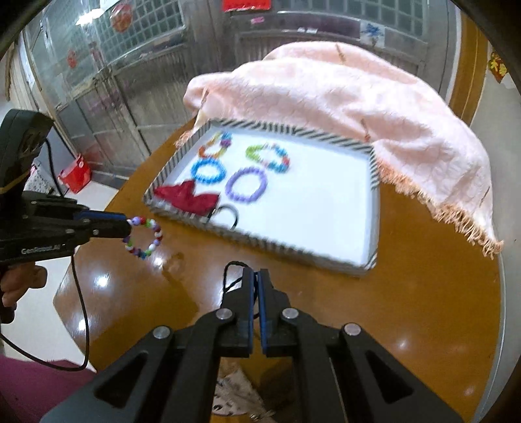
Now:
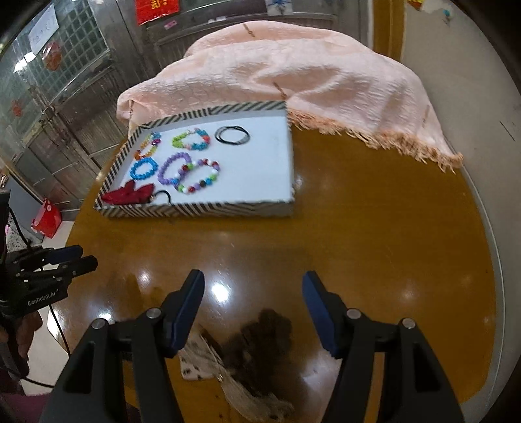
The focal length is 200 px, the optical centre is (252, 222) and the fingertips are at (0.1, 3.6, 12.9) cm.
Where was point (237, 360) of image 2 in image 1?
[278, 403]
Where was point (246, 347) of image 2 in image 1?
[290, 393]
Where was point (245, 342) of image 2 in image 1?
[287, 389]
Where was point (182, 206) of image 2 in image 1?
[258, 240]
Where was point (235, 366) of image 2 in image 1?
[276, 409]
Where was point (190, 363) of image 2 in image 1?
[225, 400]
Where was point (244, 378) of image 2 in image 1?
[280, 420]
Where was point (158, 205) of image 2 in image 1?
[226, 227]
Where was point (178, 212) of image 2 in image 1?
[249, 243]
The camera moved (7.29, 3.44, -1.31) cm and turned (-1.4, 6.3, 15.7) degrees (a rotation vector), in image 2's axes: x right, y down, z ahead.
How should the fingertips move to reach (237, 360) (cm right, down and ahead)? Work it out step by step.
In image 1: (278, 403)
Lens distortion: too large to triangulate
Depth ~ 15.7 cm
Right of the camera ~ -1.4 cm
Down from the camera ~ 13.2 cm
Offset = (right, down, depth) - fingertips = (-1.4, 13.2, 15.7) - (0.1, 3.6, 12.9) = (-1.5, 9.6, 2.8) cm
Is that point where the fingertips would close? no
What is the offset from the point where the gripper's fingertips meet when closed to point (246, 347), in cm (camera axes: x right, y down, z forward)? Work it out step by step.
In image 1: (290, 393)
Lens distortion: too large to triangulate
Depth ~ 16.4 cm
Right of the camera ~ -0.5 cm
Down from the camera ~ 12.0 cm
Offset = (right, down, depth) - fingertips = (-0.5, 12.0, 16.4) - (0.1, 3.6, 12.9) = (-0.6, 8.4, 3.5) cm
Is that point where the fingertips would close? no
